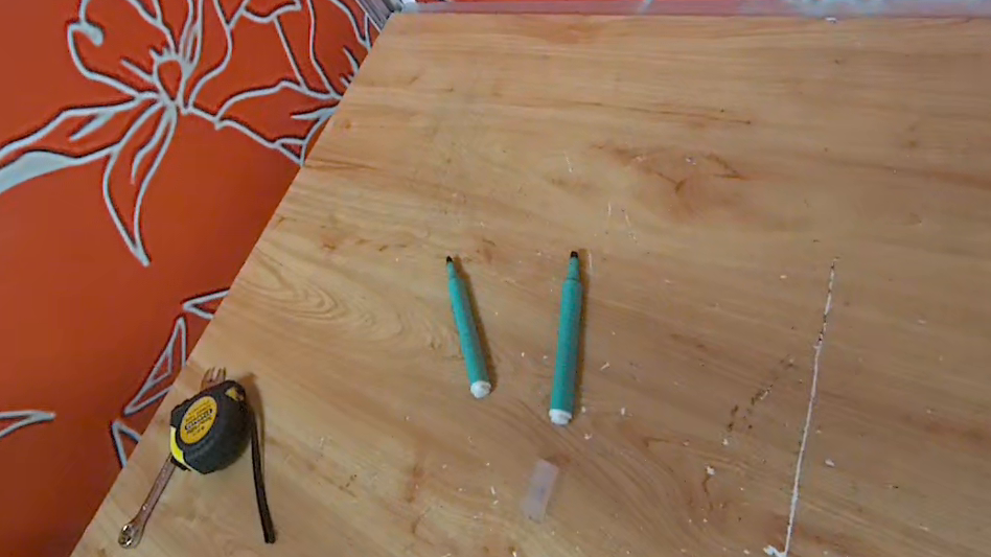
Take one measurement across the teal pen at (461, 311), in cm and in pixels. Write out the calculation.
Actual span ≈ 11.9 cm
Opposite edges: (448, 257), (483, 397)
Span in pixels = sqrt((483 - 448)^2 + (397 - 257)^2) = 144 px
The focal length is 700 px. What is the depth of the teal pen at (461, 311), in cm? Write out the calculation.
Depth = focal length * actual span / span in pixels = 700 * 11.9 / 144 = 57.8 cm
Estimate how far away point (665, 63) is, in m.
0.589
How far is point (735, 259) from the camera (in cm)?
47.2
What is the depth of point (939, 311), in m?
0.396
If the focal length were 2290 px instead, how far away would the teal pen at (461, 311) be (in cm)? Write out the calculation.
Depth = focal length * actual span / span in pixels = 2290 * 11.9 / 144 = 189.2 cm
